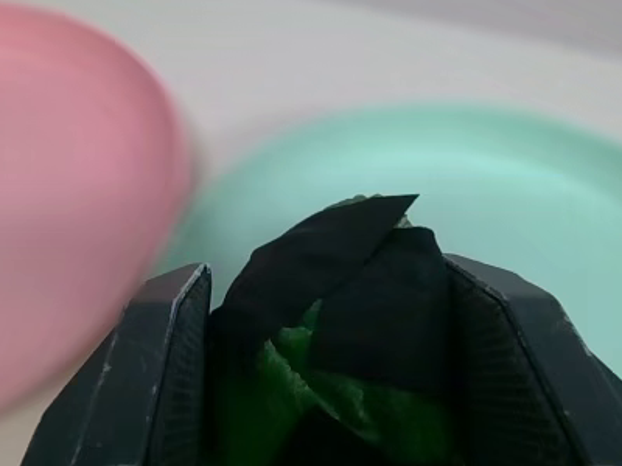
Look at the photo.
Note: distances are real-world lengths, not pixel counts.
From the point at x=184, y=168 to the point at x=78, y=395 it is 5.6 in.
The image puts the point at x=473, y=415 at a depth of 3.1 in.
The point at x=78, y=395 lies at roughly 2.4 in from the camera.
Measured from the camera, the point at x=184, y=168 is 7.8 in away.
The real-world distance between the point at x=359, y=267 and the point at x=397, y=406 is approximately 0.8 in.
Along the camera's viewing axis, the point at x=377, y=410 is 3.0 in out.
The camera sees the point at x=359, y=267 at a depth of 3.5 in.
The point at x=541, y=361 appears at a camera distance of 2.6 in.
